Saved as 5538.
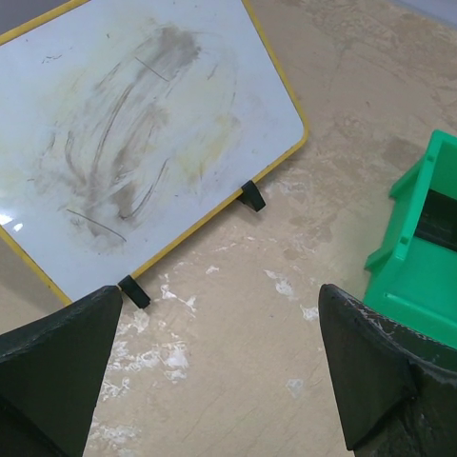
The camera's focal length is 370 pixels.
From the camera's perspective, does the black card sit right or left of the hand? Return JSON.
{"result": "right"}

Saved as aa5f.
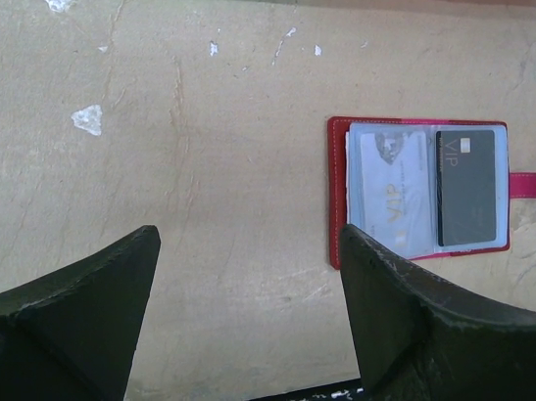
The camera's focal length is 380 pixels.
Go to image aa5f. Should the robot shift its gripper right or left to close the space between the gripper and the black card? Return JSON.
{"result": "right"}

